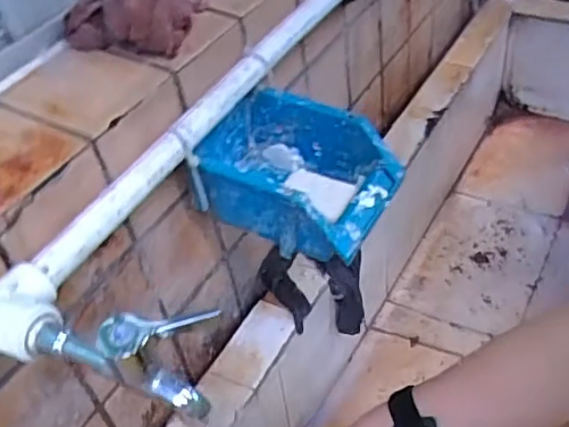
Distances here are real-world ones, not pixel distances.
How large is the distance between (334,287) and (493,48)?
2.089 feet

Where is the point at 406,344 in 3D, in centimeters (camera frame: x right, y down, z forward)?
(17.6, 19.0, 88.9)

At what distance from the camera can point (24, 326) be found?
0.410 metres

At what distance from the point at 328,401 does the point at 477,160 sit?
0.586m

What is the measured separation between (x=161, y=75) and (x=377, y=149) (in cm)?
20.3

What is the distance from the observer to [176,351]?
64.7 centimetres

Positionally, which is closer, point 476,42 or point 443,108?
point 443,108

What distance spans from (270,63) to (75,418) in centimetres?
37.1

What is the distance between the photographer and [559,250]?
100.5cm

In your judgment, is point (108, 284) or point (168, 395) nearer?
point (168, 395)

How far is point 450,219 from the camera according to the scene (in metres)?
1.086

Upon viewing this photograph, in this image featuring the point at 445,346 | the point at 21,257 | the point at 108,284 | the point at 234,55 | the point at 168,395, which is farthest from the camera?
the point at 445,346

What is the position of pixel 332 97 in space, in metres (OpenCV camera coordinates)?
(0.064, -0.143, 0.847)

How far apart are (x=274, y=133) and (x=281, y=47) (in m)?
0.082

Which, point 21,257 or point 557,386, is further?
point 21,257

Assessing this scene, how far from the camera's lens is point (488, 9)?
1.200 meters

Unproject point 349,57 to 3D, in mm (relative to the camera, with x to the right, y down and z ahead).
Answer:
(86, -194, 853)

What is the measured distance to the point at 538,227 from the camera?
104.8 centimetres

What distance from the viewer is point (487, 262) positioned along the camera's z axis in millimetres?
1008

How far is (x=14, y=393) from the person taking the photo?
0.469 m

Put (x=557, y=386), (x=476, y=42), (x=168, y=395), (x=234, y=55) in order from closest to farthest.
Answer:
(x=168, y=395) < (x=557, y=386) < (x=234, y=55) < (x=476, y=42)

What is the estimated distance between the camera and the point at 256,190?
0.549m

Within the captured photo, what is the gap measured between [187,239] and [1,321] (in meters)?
0.238
